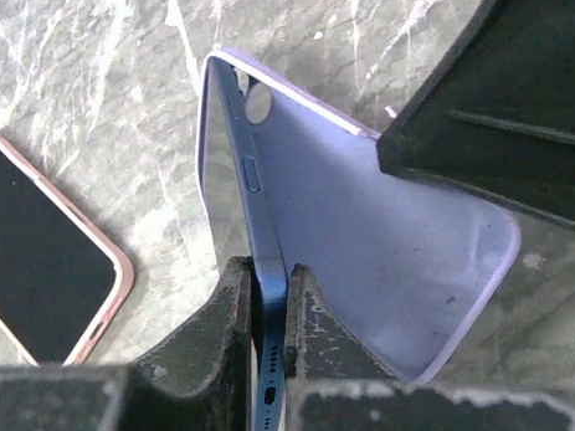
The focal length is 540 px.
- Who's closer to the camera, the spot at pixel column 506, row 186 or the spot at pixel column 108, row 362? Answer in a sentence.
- The spot at pixel column 506, row 186 is closest.
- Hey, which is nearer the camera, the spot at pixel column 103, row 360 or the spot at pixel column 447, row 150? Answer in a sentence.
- The spot at pixel column 447, row 150 is in front.
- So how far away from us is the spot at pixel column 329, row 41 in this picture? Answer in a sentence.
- It's about 10.3 in away.
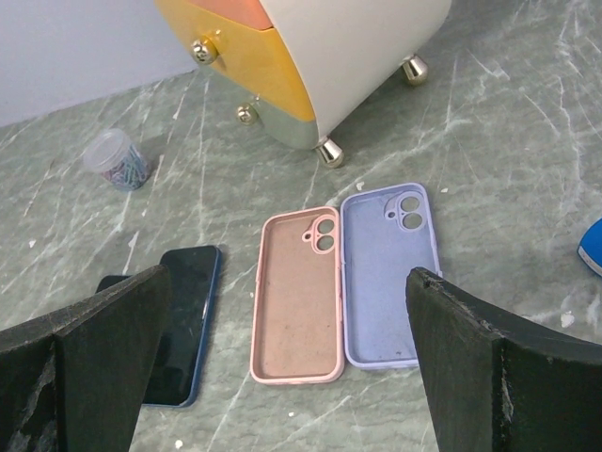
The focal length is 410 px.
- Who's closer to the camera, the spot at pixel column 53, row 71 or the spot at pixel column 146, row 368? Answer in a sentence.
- The spot at pixel column 146, row 368 is closest.
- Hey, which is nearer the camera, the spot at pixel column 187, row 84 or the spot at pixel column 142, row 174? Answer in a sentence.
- The spot at pixel column 142, row 174 is in front.
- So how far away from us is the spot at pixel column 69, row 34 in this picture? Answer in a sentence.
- It's about 22.8 in away.
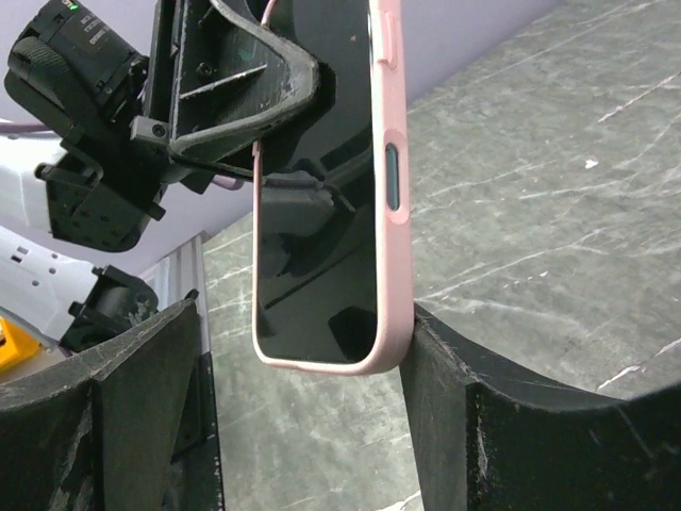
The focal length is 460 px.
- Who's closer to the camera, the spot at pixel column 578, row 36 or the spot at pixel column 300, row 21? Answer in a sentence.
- The spot at pixel column 300, row 21 is closest.
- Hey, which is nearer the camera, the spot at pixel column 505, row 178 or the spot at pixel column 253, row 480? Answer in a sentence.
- The spot at pixel column 253, row 480 is in front.
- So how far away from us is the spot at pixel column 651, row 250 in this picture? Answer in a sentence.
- It's about 13.9 in away.
